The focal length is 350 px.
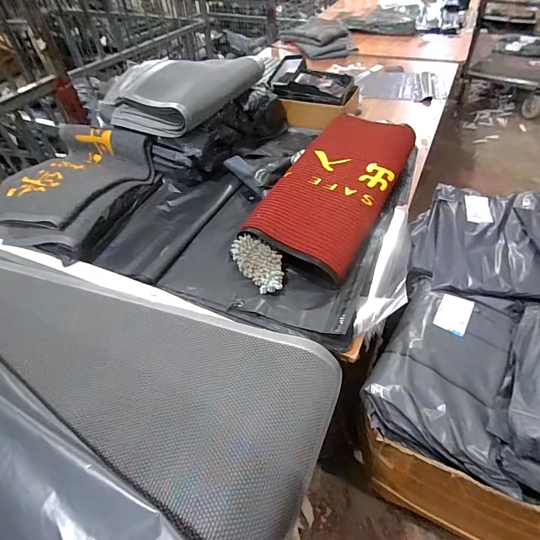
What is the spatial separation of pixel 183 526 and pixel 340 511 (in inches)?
33.72

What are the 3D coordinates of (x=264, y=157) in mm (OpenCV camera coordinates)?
(-19, -404, 1244)

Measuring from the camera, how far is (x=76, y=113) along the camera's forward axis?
4.710 feet

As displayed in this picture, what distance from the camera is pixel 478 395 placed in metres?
0.77

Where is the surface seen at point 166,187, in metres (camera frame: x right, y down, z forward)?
(-0.354, -0.282, 1.189)

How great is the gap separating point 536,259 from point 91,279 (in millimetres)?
1187

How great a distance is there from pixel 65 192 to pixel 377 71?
1.62 m

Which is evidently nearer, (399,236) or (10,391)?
(10,391)

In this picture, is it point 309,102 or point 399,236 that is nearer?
point 399,236

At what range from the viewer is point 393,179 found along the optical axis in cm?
107.8

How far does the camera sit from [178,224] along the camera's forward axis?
1.09m

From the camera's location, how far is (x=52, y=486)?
497 millimetres

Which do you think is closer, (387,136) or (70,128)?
(387,136)

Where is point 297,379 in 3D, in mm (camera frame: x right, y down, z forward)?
(56, 224, 707)

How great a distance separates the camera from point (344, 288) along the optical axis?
839mm

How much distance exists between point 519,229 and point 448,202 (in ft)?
0.72

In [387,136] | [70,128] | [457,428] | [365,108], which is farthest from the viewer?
[365,108]

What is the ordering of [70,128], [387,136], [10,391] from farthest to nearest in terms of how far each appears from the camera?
1. [70,128]
2. [387,136]
3. [10,391]

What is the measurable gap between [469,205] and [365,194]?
0.38 meters

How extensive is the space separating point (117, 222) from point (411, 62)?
171.1 cm

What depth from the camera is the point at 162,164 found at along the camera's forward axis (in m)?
1.19

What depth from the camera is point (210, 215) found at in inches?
43.94

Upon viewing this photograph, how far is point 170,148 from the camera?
3.746 feet
